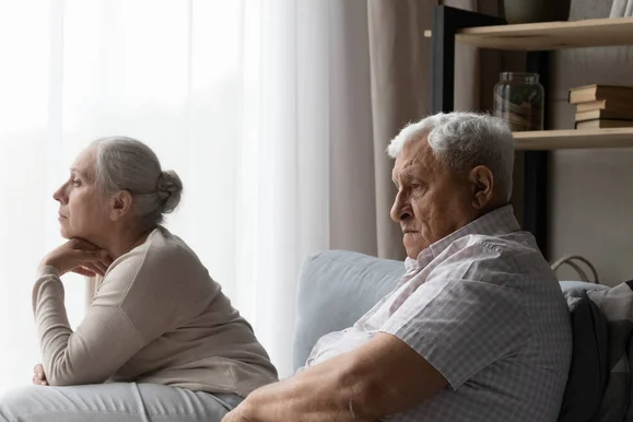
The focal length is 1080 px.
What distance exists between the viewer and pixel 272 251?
3.26 m

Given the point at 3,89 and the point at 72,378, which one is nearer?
the point at 72,378

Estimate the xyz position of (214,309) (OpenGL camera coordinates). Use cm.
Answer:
(-21, -21, -224)

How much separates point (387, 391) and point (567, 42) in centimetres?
174

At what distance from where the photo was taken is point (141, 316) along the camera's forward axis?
2099 mm

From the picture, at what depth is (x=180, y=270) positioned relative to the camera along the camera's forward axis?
2.17 m

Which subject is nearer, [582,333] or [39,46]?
[582,333]

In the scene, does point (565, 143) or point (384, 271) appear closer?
point (384, 271)

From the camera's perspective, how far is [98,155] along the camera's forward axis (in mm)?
2239

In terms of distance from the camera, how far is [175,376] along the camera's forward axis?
2.15 m

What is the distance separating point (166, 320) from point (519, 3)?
150 cm

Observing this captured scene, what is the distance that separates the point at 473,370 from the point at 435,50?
148 cm

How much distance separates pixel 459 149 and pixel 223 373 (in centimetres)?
66

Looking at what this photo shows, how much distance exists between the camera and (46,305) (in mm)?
2187

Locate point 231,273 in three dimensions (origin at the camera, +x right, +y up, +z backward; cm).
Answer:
(-25, -18, -316)

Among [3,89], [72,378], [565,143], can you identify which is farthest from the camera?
[565,143]

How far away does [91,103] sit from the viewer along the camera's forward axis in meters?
2.83

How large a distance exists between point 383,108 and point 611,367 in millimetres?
1600

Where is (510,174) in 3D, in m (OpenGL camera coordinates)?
(0.35, 0.07, -1.93)

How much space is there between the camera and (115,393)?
2.03m

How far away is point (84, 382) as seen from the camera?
6.89 ft

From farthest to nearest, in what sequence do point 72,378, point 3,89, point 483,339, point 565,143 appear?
point 565,143
point 3,89
point 72,378
point 483,339

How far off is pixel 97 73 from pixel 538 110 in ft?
4.00
